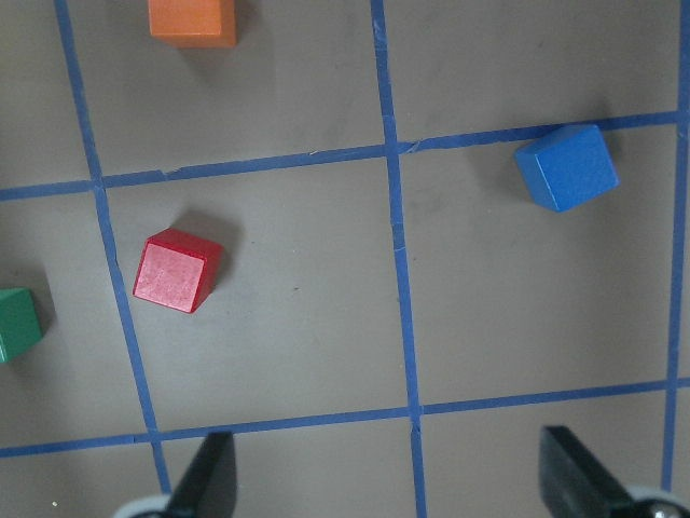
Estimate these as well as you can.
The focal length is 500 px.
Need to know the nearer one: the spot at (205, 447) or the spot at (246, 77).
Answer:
Looks like the spot at (205, 447).
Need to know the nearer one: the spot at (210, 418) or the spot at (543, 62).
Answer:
Looks like the spot at (543, 62).
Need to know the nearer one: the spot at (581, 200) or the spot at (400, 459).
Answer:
Looks like the spot at (581, 200).
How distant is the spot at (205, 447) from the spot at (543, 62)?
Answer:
approx 37.6 centimeters
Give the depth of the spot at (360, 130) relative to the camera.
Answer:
40.0 centimeters.
